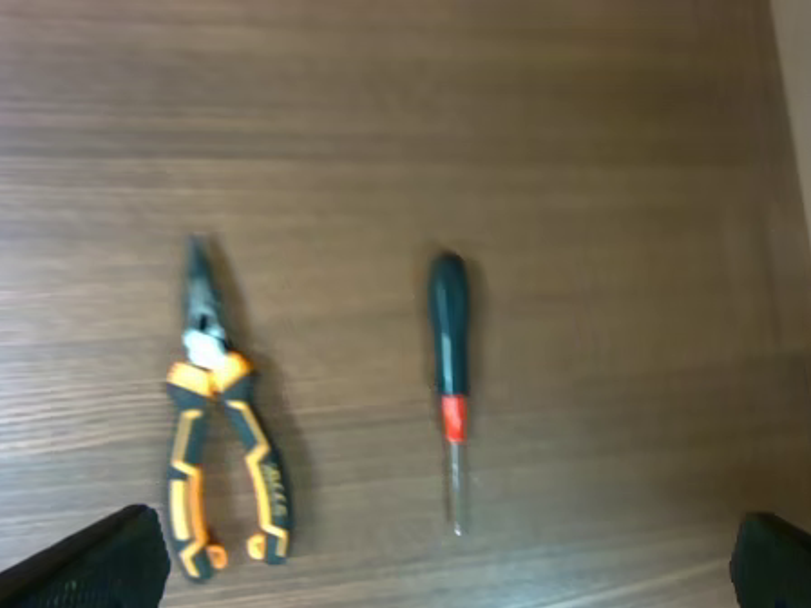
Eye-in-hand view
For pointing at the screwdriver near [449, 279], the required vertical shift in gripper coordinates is down.
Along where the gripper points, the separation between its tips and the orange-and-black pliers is 0.168m.
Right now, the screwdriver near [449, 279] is 0.223m from the gripper tips.
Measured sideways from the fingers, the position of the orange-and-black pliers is 0.113m to the left.
